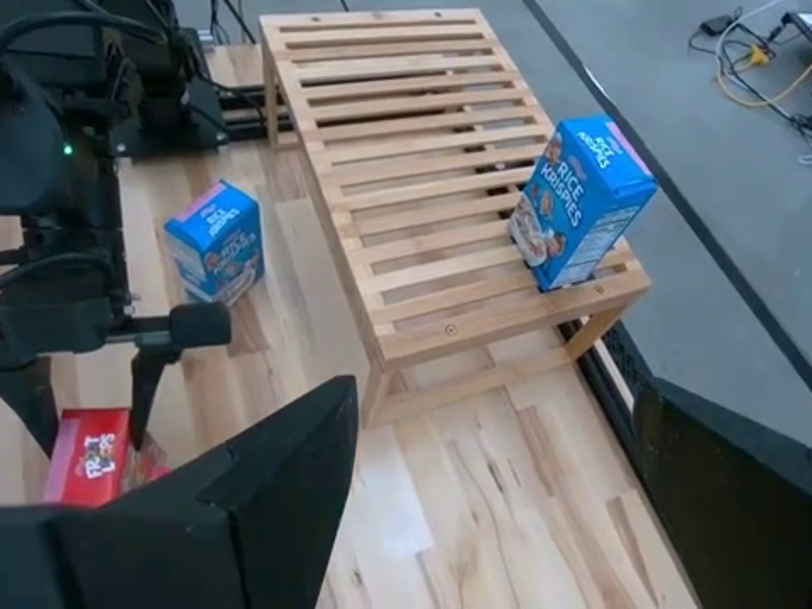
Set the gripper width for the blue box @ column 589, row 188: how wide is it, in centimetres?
8.2 centimetres
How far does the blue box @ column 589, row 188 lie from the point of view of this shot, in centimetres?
37.8 centimetres
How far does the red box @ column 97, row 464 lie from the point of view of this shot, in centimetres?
36.0 centimetres
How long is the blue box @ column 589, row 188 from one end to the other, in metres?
0.125 metres
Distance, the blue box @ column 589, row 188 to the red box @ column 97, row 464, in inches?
15.1 inches
